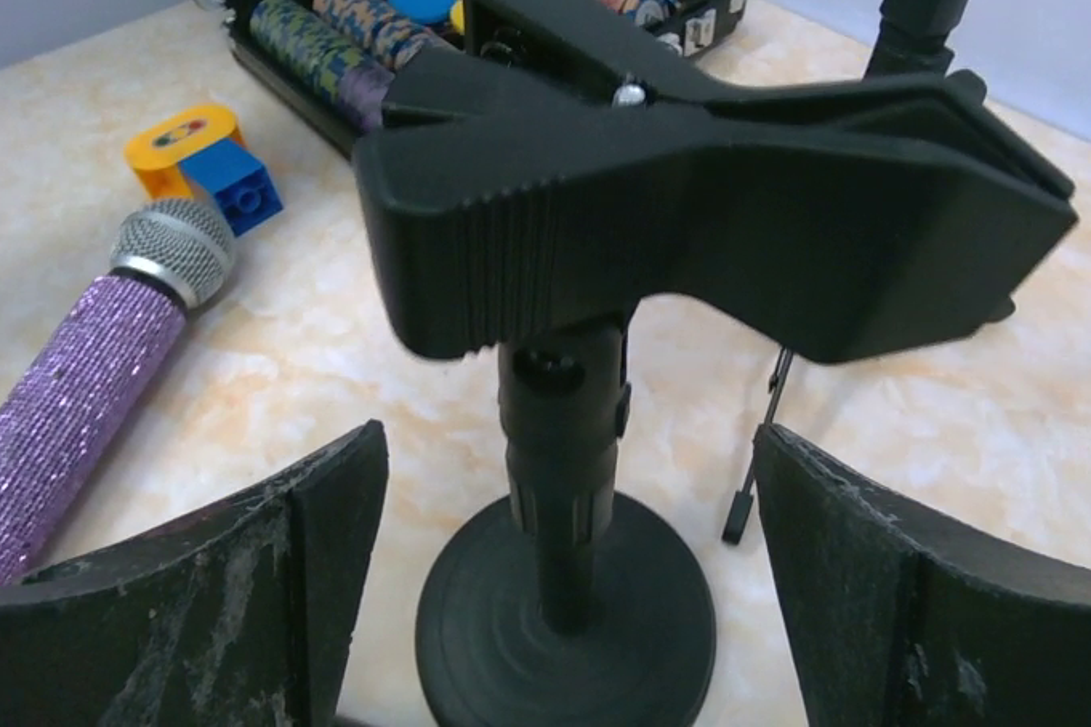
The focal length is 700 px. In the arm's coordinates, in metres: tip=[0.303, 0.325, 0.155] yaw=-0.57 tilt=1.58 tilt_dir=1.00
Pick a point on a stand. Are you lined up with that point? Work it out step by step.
Stand: at (566, 610)
Going straight down, the gripper lands at: (569, 442)
Gap right in the picture ≈ -0.001 m
Gap up in the picture ≈ -0.003 m
Picture right, in the arm's axes = (cos(yaw), sin(yaw)) = (cos(-0.57), sin(-0.57)) = (0.842, -0.540)
Picture up, in the arm's axes = (-sin(yaw), cos(yaw)) = (0.540, 0.842)
Move = gap right × picture right + gap up × picture up = -0.001 × (0.842, -0.540) + (-0.003) × (0.540, 0.842) = (-0.002, -0.002) m
New position = tip + move = (0.303, 0.325) + (-0.002, -0.002) = (0.301, 0.323) m
Length of the move = √((-0.002)² + (-0.002)²) = 0.003 m
Lined up (within 0.02 m)? 0.003 < 0.02, so yes
